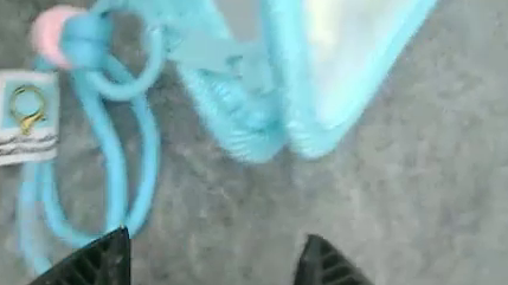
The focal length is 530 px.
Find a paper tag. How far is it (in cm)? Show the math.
Pixel: (18, 101)
Opposite edges: (16, 163), (19, 70)
Apparent size = √((19 − 16)² + (163 − 70)²) = 93 px
Actual size ≈ 3.1 cm
Distance = focal length × actual size ÷ apparent size = 530 × 3.1 ÷ 93 = 17.7 cm
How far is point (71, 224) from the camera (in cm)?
18.5
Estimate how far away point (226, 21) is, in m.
0.13
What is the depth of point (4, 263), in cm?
17.7
